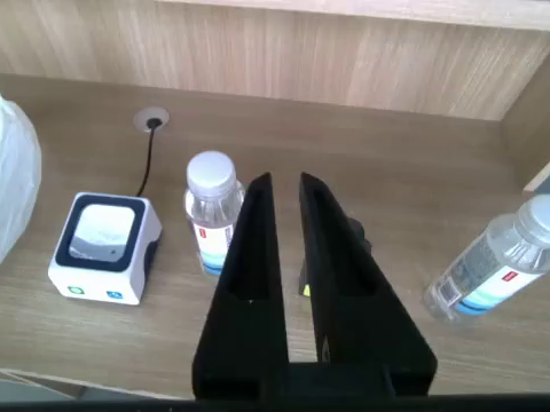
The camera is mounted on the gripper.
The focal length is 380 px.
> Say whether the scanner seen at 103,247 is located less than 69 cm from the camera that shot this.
yes
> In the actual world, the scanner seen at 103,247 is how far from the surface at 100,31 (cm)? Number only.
37.3
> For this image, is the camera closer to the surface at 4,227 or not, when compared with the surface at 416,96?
yes
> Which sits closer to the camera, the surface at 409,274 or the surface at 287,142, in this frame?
surface at 409,274
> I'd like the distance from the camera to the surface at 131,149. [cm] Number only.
56.7
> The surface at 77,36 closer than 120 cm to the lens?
yes
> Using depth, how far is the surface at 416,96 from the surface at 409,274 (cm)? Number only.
32.0
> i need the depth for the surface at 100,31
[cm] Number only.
57.2
